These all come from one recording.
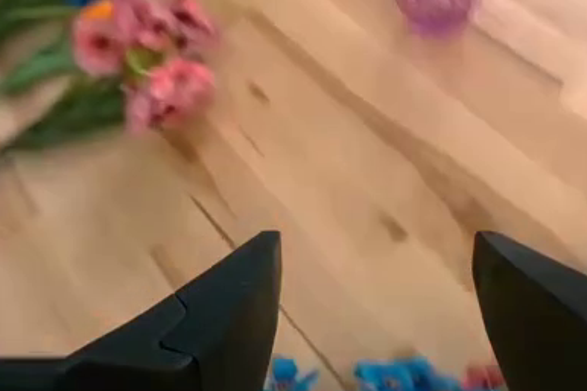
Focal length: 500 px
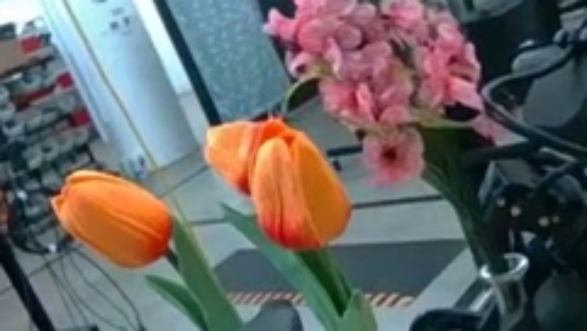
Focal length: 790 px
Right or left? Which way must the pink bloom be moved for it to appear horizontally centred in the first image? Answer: right
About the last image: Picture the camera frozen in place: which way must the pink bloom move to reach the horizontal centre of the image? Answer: left
